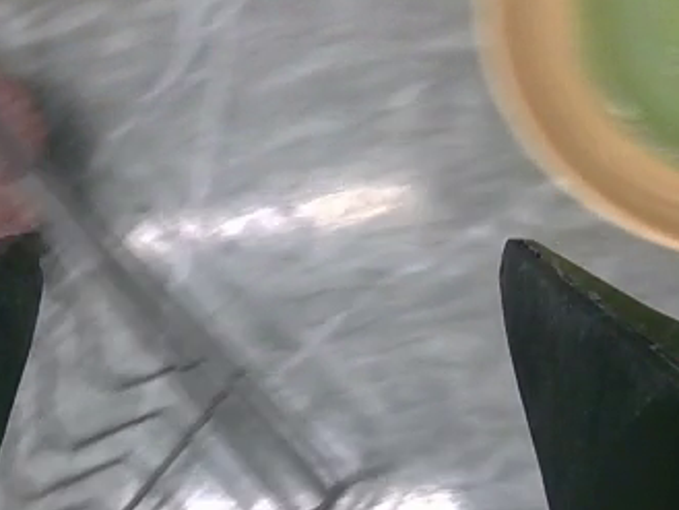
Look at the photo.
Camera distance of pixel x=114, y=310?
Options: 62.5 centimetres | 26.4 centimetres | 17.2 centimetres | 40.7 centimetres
40.7 centimetres

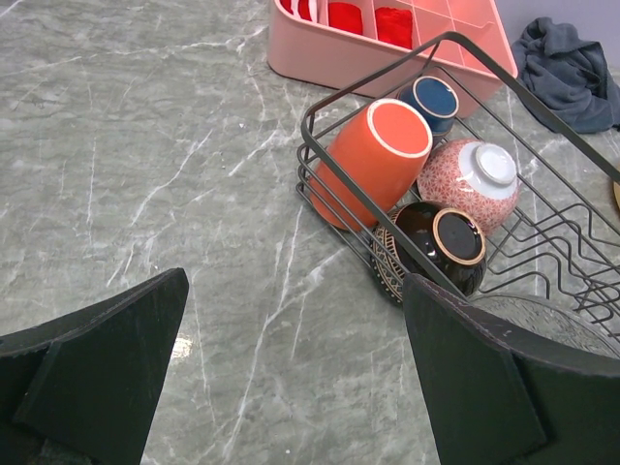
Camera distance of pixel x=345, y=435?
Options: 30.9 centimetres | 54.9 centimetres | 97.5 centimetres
30.9 centimetres

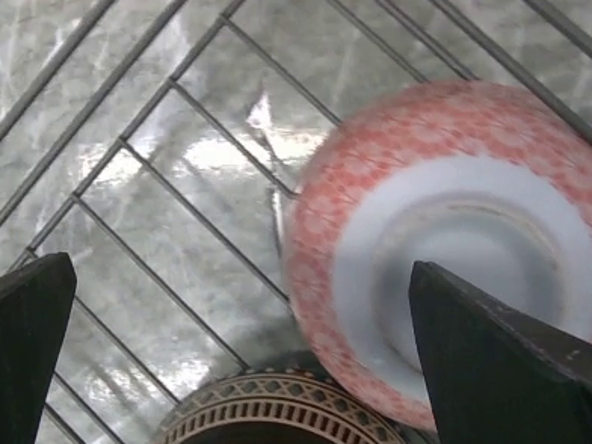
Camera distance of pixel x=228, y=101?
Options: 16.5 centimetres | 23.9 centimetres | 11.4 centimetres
23.9 centimetres

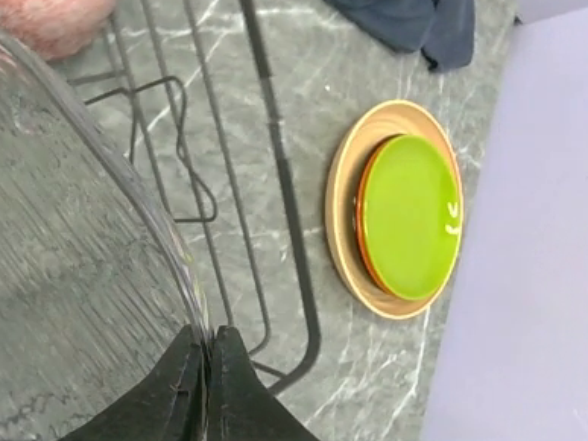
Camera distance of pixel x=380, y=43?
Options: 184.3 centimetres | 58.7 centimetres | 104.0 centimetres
58.7 centimetres

